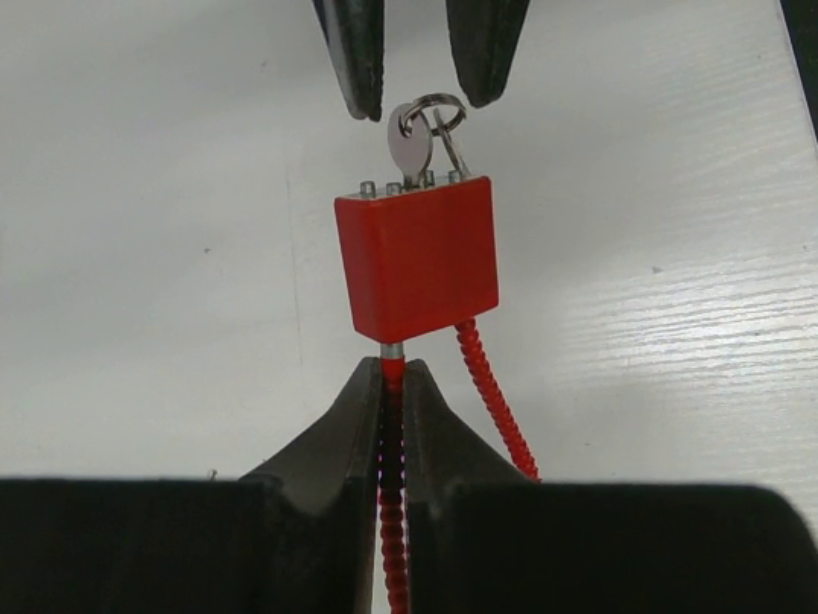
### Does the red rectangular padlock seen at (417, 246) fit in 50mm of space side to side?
Yes.

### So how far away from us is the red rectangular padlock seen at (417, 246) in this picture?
119mm.

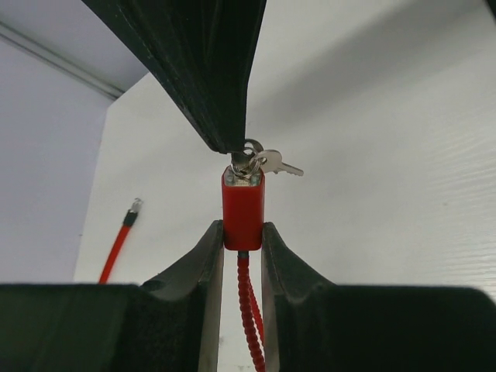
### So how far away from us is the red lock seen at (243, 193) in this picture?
121mm.

